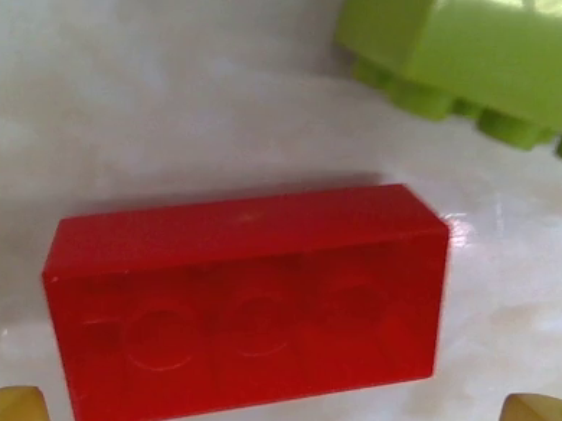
Prompt: After img = np.flipud(img), which side of the red brick at (250, 302) is the lime brick at (552, 51) on, right or left?
Response: right

Prompt: Reading the objects left to right like words in a sentence, does the lime brick at (552, 51) come before or after the red brick at (250, 302)?
Response: after

